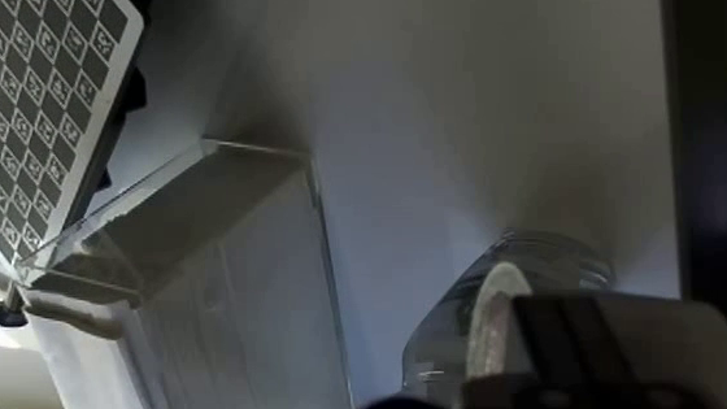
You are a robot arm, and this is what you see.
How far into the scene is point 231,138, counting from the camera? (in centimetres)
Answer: 68.4 cm, roughly.
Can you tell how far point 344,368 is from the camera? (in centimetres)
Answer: It's roughly 73.6 cm from the lens.
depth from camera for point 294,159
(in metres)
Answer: About 0.654 m.
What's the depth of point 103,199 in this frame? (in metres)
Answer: It's about 0.798 m away.
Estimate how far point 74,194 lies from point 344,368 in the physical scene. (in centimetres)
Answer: I get 24.2 cm.
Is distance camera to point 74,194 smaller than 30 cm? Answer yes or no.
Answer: no
